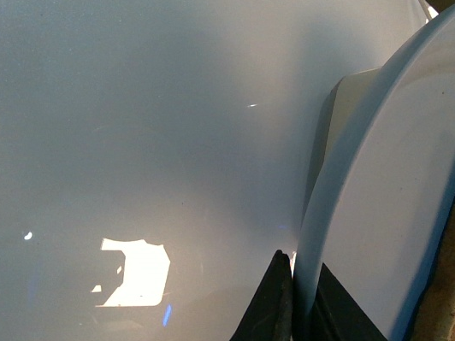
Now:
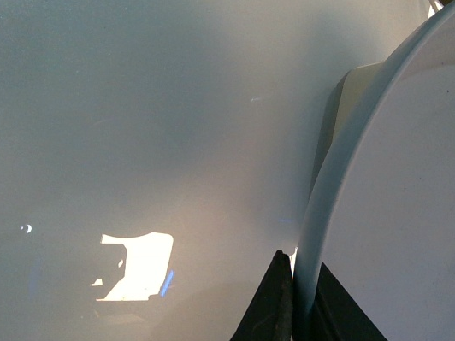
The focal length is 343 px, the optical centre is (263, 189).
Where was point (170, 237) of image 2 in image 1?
[169, 243]
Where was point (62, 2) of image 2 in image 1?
[61, 15]
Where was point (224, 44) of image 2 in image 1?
[220, 53]
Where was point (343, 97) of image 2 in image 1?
[338, 104]
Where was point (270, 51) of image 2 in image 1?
[266, 60]
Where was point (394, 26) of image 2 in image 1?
[388, 34]
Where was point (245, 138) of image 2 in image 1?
[241, 144]
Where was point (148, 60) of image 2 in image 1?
[145, 69]
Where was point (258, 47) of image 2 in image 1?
[254, 56]
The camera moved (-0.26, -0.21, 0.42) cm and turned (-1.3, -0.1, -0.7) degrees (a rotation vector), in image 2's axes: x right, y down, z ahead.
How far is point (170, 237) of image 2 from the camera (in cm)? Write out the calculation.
Match in image 1: (169, 243)
Lens distortion: small
Without the rotation = (169, 243) rotated by (1.3, 0.1, 0.7) degrees = (169, 234)
Disparity in y = 234 - 237 = -3 px, too small to triangulate
Depth by eye: about 32.1 cm
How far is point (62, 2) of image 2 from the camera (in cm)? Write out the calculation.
Match in image 1: (61, 15)
Lens distortion: small
Without the rotation = (61, 15) rotated by (1.3, 0.1, 0.7) degrees = (62, 3)
Disparity in y = 3 - 2 = 1 px, too small to triangulate
Depth by eye: about 25.7 cm
